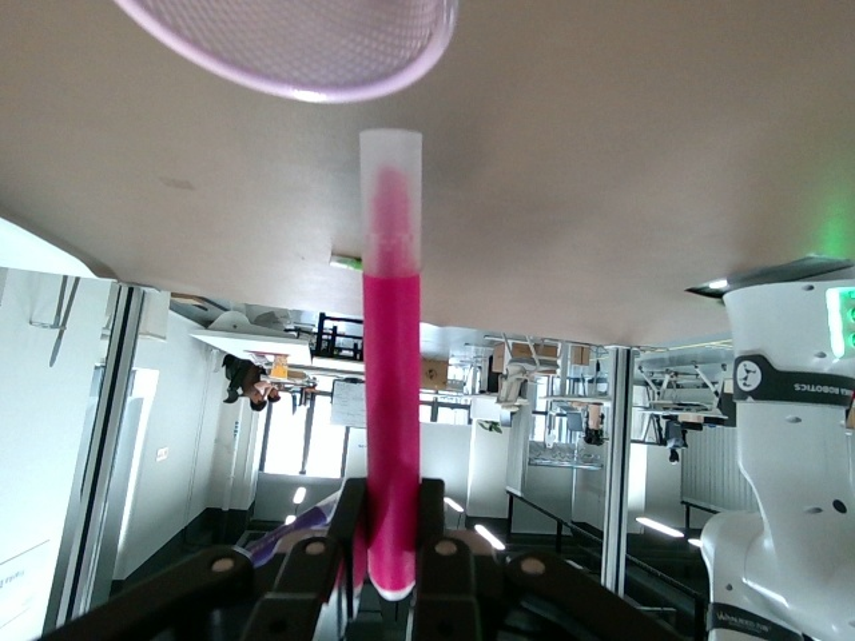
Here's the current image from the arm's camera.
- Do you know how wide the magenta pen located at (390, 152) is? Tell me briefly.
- Somewhere near 1.4 cm.
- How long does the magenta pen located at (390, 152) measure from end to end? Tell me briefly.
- Around 12.3 cm, longest side.
